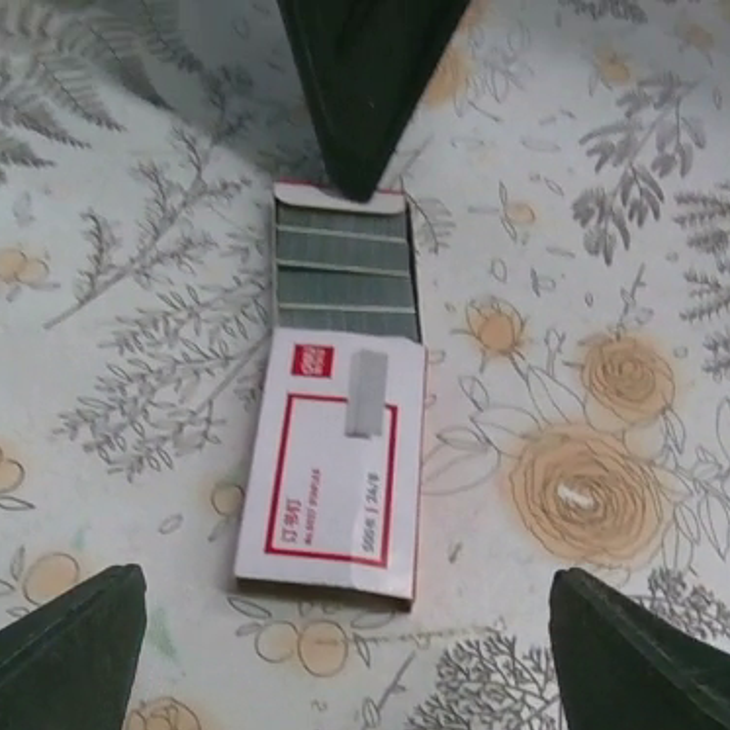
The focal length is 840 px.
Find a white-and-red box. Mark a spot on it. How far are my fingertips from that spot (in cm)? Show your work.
Where the fingertips would meet: pixel (349, 585), depth ≈ 14.9 cm
White-and-red box: pixel (325, 537), depth ≈ 18.2 cm
Ahead = object depth − fingertip depth = 18.2 − 14.9 = 3.3 cm
Right of the fingertips ≈ -0.6 cm
Down from the fingertips ≈ -0.6 cm
Straight-line distance = √(ahead² + right² + down²) = √(3.3² + (-0.6)² + (-0.6)²) = 3.4 cm
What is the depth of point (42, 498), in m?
0.192
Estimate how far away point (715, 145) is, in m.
0.287
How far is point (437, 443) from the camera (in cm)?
21.2
